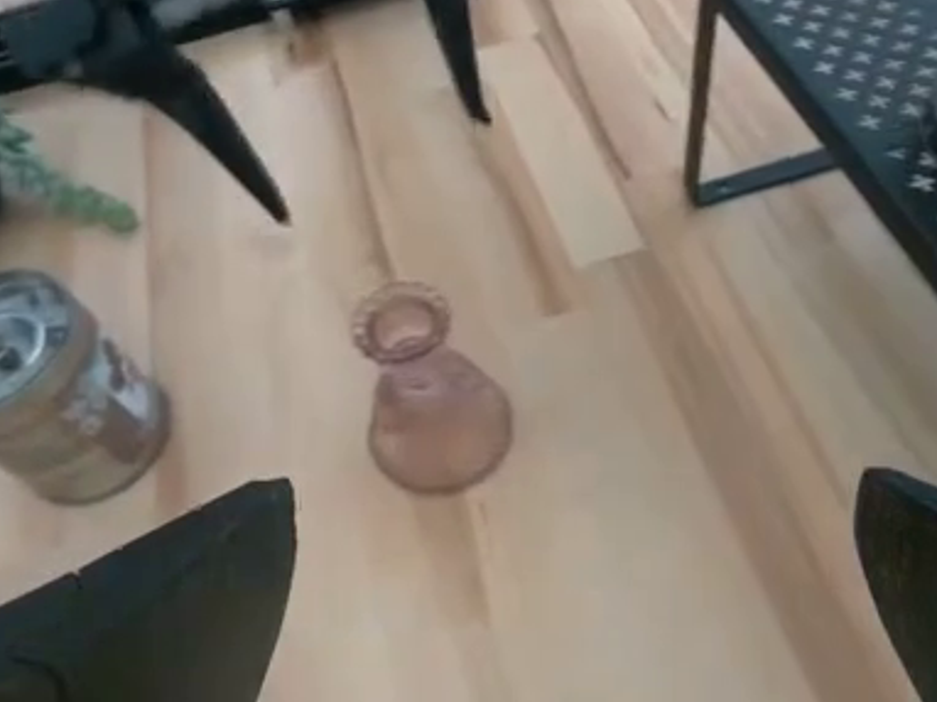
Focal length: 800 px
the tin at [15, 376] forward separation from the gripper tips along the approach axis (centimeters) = 20.3
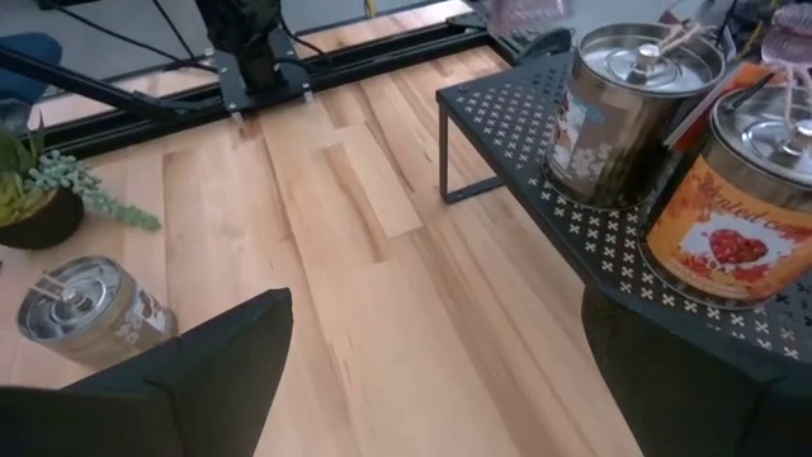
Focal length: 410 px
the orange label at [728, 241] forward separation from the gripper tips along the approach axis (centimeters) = 8.4
